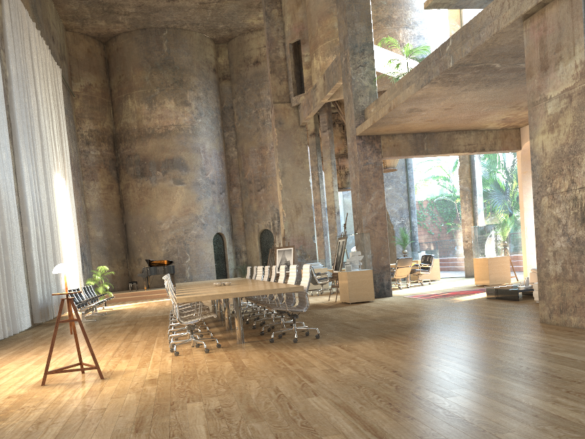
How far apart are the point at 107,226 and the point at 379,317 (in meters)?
19.5

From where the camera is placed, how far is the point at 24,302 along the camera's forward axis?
43.6ft

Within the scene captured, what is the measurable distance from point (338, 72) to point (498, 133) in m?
4.45

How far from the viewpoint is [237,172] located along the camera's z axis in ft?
96.1

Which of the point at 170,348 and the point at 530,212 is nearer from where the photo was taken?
the point at 170,348

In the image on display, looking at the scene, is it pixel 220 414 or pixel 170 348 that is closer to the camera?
pixel 220 414

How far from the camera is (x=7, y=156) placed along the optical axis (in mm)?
13458

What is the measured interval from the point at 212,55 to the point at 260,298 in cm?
2037

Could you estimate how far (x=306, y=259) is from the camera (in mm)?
21025

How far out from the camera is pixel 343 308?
12145 mm

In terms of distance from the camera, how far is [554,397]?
3998mm

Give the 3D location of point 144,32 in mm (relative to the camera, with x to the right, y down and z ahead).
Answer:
(-6405, -8002, 27111)

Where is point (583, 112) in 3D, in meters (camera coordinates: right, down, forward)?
(3.25, -1.18, 6.85)

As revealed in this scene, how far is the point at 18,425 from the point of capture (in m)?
4.51

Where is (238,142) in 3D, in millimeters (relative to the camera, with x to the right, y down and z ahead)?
(-2584, -3623, 29194)

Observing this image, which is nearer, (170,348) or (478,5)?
(170,348)

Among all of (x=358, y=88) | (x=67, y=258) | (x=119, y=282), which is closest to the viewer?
(x=358, y=88)

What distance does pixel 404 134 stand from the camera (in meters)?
14.6

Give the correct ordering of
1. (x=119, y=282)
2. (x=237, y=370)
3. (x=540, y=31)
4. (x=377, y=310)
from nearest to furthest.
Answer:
(x=237, y=370)
(x=540, y=31)
(x=377, y=310)
(x=119, y=282)

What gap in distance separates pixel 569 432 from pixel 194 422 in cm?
247

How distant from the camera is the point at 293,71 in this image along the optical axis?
2126 cm

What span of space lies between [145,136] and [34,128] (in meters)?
10.3

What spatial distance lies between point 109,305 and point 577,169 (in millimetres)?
18110
